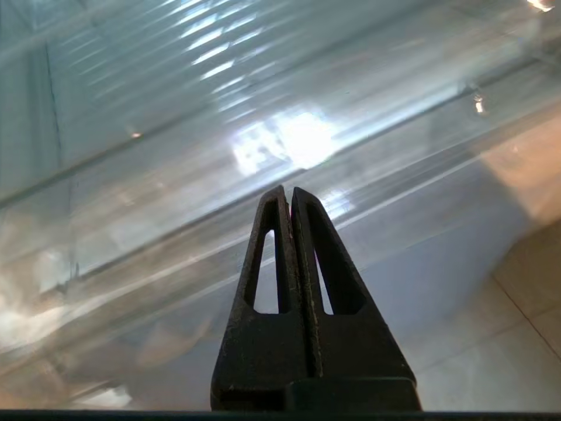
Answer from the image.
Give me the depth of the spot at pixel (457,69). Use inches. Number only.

13.0

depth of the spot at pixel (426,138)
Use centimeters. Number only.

33.1

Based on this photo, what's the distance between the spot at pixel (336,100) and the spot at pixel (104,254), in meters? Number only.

0.233

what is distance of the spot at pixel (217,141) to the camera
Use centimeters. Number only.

30.0

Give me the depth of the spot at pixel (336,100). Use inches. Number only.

12.2

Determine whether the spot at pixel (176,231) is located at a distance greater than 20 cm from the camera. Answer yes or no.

Yes.

